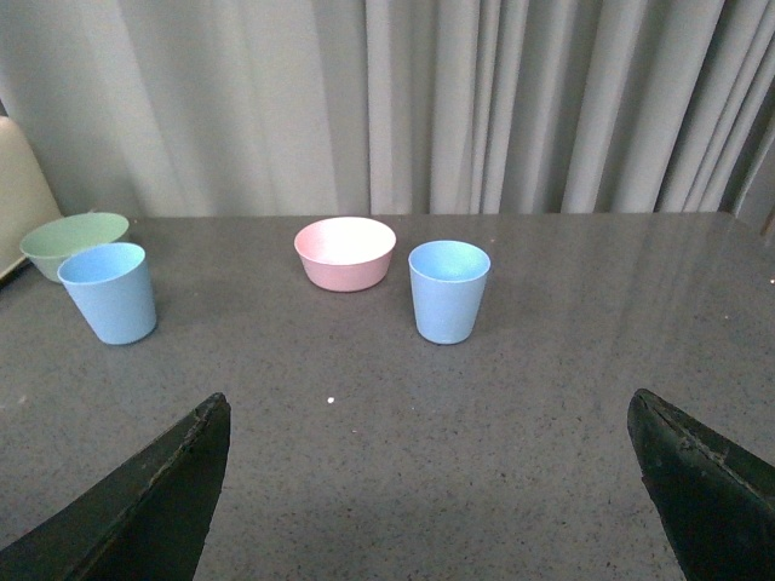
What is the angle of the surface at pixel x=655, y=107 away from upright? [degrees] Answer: 3°
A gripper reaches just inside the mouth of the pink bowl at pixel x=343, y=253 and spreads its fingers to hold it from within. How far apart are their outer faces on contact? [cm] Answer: 11 cm
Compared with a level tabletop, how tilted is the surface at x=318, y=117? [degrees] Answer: 87°
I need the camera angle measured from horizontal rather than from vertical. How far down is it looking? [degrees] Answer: 33°
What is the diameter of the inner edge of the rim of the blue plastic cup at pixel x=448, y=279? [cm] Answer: 7 cm
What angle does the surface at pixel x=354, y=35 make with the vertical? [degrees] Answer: 5°
